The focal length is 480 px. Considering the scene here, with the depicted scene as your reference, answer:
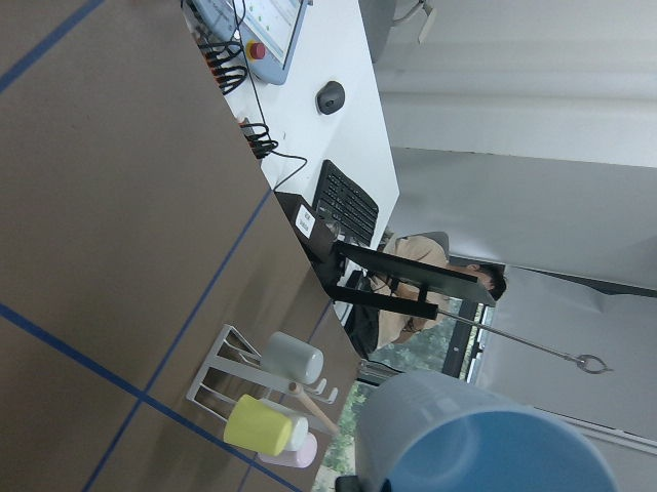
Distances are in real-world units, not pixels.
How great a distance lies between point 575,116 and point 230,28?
1.966 metres

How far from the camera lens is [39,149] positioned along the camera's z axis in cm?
47.4

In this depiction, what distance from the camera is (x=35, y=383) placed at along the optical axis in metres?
0.510

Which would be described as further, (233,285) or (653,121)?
(653,121)

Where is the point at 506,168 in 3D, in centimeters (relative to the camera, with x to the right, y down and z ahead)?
(85.8, -38.8, 230.9)

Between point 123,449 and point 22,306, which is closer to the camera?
point 22,306

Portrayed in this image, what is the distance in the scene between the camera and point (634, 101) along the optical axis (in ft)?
7.115

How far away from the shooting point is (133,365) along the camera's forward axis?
2.077 ft

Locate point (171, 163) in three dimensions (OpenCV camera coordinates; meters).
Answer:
(-0.208, -0.113, 0.634)

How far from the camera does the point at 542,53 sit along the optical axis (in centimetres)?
245.2

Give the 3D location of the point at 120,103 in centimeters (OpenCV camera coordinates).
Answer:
(-23.9, -16.8, 54.8)

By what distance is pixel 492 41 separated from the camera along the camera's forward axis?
253.1 cm

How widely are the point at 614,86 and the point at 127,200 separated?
234.6 cm

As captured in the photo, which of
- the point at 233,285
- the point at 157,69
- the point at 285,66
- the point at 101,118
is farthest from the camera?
the point at 285,66

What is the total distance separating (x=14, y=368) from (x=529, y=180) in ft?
7.514

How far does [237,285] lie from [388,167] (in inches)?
39.19

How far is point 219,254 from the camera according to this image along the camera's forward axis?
2.478 ft

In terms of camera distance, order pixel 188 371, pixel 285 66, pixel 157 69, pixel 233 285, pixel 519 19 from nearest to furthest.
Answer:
pixel 157 69 < pixel 188 371 < pixel 233 285 < pixel 285 66 < pixel 519 19

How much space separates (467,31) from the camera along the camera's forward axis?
2543 millimetres

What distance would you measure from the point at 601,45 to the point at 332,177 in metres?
1.890

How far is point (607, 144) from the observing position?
211.8 centimetres

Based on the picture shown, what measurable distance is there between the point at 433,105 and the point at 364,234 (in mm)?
1300

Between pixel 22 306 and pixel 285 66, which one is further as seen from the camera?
pixel 285 66
